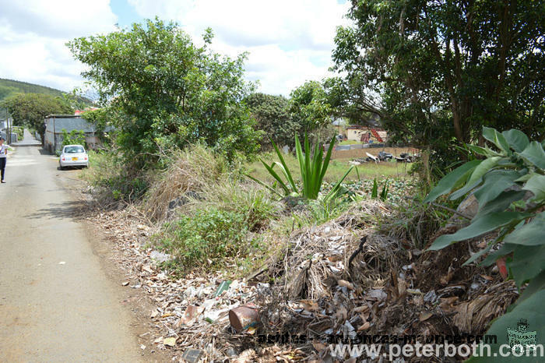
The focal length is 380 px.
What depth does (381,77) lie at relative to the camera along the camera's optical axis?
30.1ft

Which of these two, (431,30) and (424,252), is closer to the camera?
(424,252)

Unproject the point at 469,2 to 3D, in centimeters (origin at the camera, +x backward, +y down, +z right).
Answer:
(-732, -349, 385)

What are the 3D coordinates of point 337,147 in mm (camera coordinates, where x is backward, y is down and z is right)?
(-29125, -2629, 5047)

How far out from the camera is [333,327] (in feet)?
10.2

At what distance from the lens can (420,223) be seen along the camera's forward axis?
3926 mm

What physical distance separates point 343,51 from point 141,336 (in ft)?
25.5

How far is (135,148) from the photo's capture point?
9.62 m

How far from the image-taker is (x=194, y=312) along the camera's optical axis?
4023 millimetres

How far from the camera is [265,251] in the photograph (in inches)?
198

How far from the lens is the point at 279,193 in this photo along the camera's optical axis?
705 centimetres

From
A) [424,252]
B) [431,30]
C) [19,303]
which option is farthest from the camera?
[431,30]

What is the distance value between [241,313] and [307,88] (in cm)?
786

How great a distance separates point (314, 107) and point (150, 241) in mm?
5328

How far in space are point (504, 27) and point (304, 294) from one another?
7.07 meters

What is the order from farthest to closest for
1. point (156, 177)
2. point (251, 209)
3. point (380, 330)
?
point (156, 177) → point (251, 209) → point (380, 330)

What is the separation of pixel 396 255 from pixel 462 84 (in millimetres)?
5563

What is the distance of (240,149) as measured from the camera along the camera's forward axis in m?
9.66

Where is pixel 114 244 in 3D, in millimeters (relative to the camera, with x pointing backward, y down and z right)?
(-6797, 1136, -2871)

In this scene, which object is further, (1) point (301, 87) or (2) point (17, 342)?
(1) point (301, 87)

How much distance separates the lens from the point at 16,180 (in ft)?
50.1

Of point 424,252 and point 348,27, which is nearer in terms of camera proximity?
point 424,252

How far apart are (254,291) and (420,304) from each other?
1925mm
